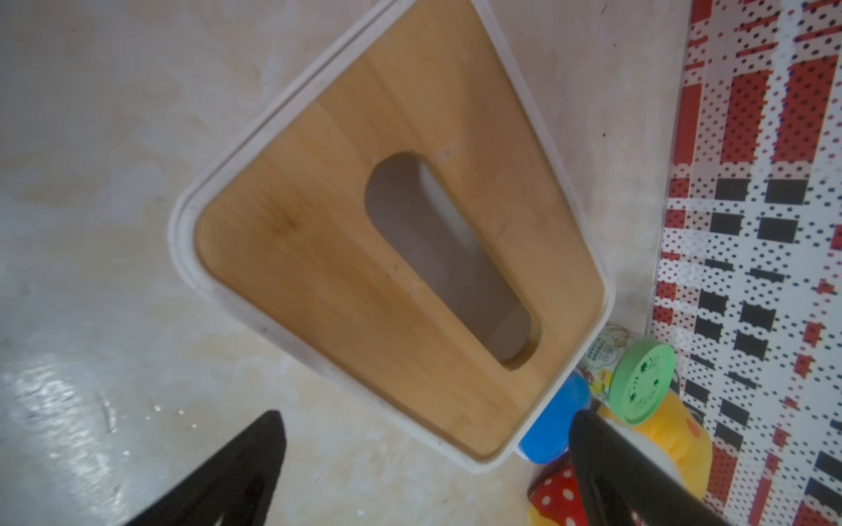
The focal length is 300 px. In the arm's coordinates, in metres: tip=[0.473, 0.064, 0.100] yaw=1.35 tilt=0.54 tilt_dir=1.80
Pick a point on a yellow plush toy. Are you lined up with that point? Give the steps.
Yellow plush toy: pixel (671, 428)
Spot straight below the gripper: (391, 377)
Offset right in the picture ≈ 0.245 m
Offset up in the picture ≈ -0.120 m
Picture right, in the arm's axes = (cos(yaw), sin(yaw)) = (cos(1.35), sin(1.35)) = (0.219, 0.976)
Picture up, in the arm's axes = (-sin(yaw), cos(yaw)) = (-0.976, 0.219)
Move = offset right × picture right + offset up × picture up = 0.245 × (0.219, 0.976) + (-0.120) × (-0.976, 0.219) = (0.171, 0.213) m
Target = tip + move = (0.473, 0.064) + (0.171, 0.213) = (0.644, 0.277) m
Length of the move = √(0.171² + 0.213²) = 0.273 m
Lined up (within 0.02 m)? 0.273 ≥ 0.02, so no
